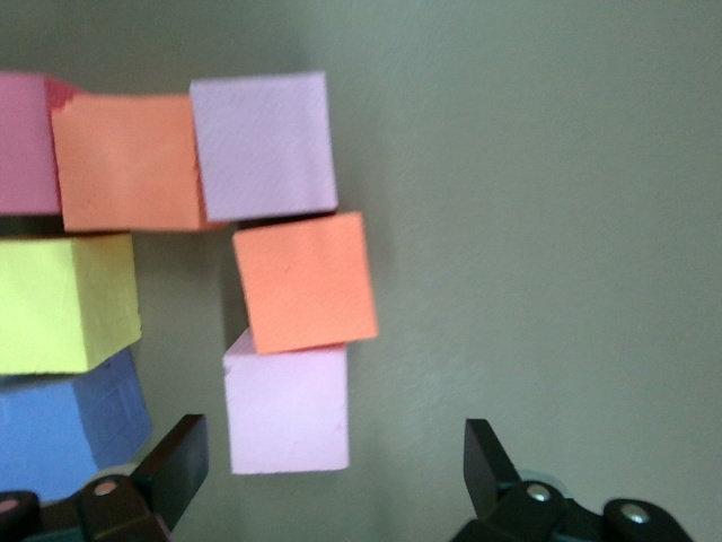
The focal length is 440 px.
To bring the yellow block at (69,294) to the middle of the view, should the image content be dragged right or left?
Right

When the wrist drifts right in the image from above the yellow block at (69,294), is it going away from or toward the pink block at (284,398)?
Toward

